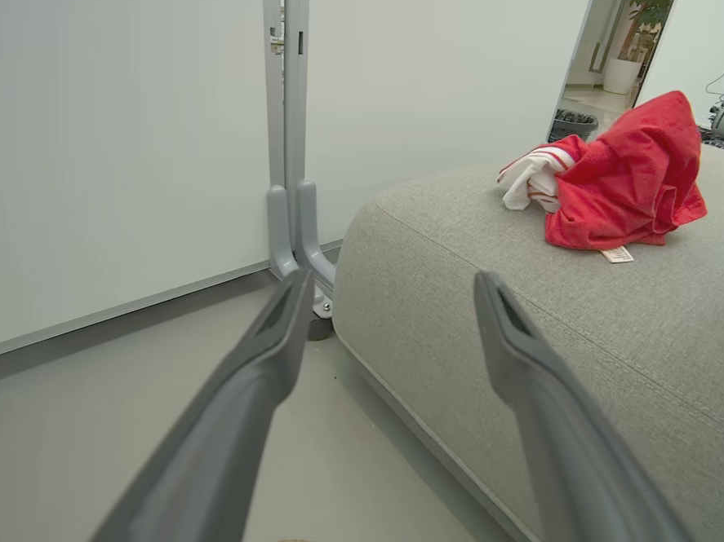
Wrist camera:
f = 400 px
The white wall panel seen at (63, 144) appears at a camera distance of 522 millimeters.
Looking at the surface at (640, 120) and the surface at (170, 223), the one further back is the surface at (170, 223).
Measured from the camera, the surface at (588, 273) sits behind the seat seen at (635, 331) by 51 millimeters.
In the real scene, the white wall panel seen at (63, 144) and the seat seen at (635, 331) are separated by 678 millimeters, point to point.
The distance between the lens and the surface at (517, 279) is 377 millimeters.
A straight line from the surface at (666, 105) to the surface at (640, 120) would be 26 millimeters long.
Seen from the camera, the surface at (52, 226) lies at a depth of 558 millimeters.
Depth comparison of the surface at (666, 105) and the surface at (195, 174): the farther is the surface at (195, 174).
